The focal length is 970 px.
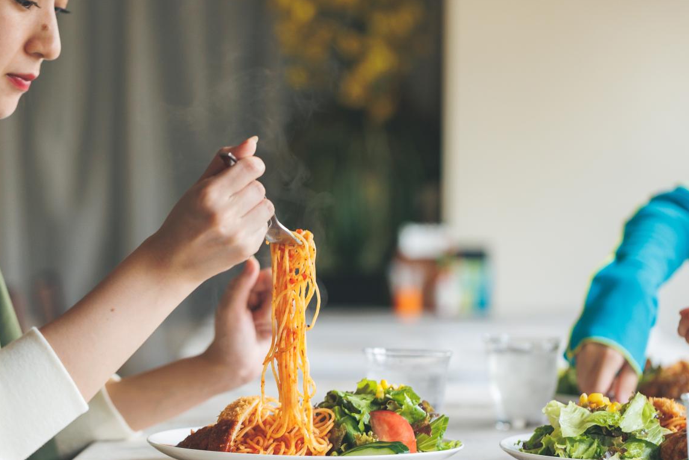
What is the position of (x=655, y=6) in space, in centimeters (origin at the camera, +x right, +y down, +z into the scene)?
(121, -87, 379)

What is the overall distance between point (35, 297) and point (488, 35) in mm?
1968

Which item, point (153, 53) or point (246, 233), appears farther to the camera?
point (153, 53)

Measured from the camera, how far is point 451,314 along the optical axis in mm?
3509

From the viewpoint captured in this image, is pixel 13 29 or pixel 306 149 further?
pixel 306 149

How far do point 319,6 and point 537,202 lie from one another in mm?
1342

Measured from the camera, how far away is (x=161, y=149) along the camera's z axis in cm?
436

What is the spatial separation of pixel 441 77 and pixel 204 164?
1143 mm

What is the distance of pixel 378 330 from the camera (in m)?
2.98

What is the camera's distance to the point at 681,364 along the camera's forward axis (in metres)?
1.51

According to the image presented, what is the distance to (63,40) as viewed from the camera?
4.21 metres

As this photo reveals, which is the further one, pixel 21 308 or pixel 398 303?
pixel 398 303

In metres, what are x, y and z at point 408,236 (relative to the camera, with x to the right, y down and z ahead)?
(0.25, 0.03, 3.72)

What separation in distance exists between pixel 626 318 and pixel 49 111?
333 cm

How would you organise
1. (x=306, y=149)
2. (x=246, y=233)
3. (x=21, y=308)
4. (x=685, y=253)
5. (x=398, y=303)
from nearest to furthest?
(x=246, y=233), (x=685, y=253), (x=21, y=308), (x=398, y=303), (x=306, y=149)

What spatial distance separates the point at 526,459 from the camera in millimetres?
1013

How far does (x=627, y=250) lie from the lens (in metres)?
1.72

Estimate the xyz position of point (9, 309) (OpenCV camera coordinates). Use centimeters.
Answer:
(-51, 12, 146)

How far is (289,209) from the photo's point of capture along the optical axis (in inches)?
170

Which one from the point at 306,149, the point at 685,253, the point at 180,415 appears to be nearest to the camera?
the point at 180,415

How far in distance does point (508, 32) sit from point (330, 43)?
35.2 inches

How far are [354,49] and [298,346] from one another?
3.27 meters

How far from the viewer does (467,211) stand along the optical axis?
3813mm
